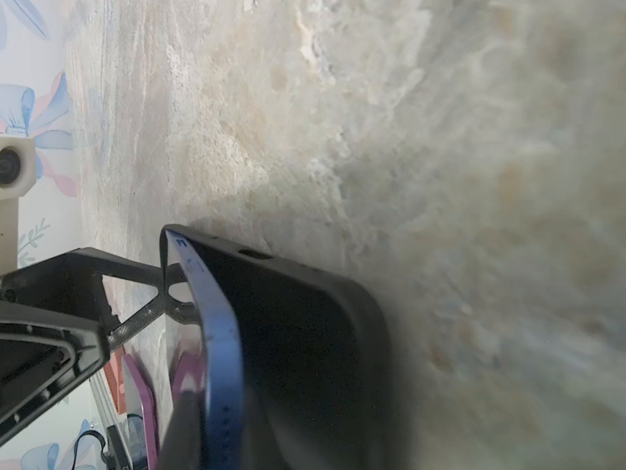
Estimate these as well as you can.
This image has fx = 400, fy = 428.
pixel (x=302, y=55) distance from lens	12 cm.
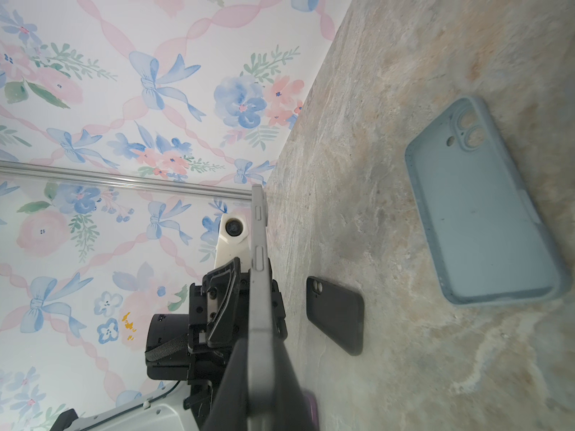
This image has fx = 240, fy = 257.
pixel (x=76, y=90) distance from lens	54 cm.
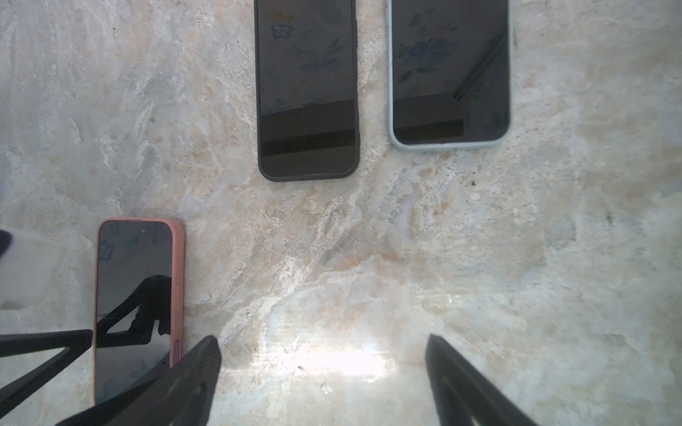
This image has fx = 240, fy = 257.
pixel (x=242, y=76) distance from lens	19 cm.
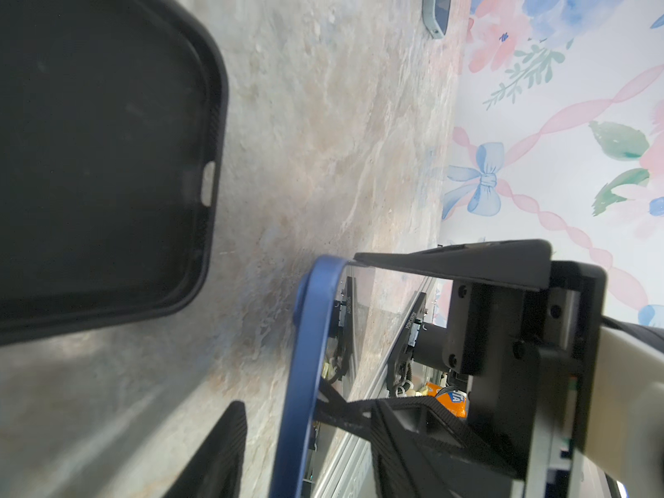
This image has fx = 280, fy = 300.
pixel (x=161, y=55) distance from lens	7 cm.
